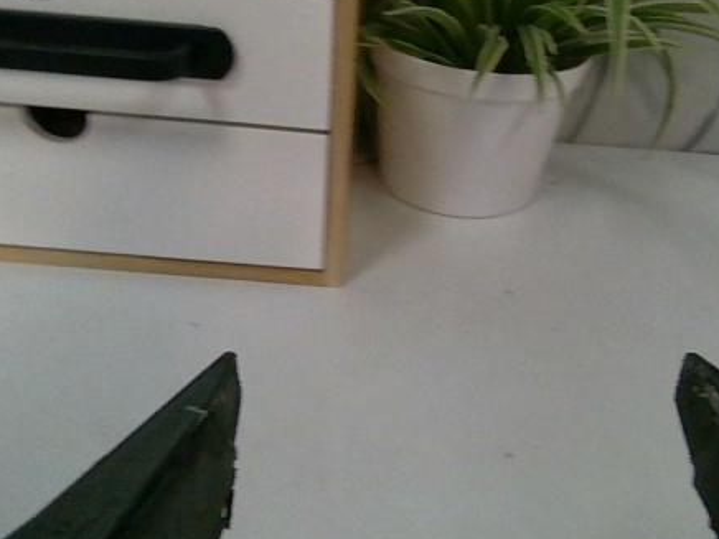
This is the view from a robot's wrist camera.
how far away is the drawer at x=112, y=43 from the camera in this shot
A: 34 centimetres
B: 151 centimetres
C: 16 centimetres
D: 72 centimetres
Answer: A: 34 centimetres
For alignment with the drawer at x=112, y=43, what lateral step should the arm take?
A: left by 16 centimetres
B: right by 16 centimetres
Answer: A: left by 16 centimetres
